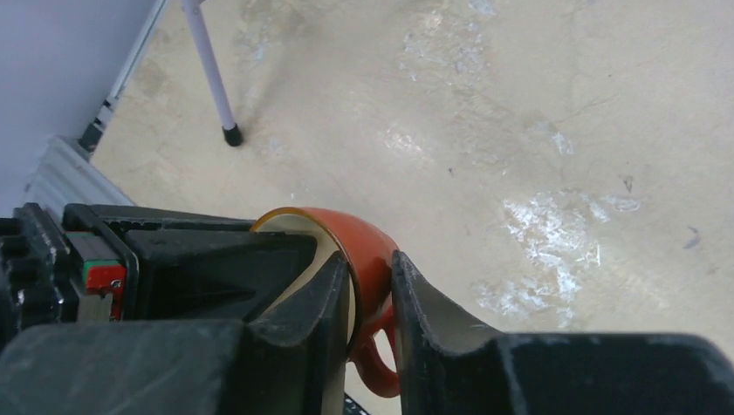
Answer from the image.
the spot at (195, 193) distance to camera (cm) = 47.7
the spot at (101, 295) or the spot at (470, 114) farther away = spot at (470, 114)
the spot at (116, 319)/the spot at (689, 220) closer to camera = spot at (116, 319)
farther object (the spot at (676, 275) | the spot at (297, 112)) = spot at (297, 112)
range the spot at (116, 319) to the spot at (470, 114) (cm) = 34.7
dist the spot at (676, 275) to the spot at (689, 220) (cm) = 5.0
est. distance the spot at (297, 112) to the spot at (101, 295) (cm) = 36.3
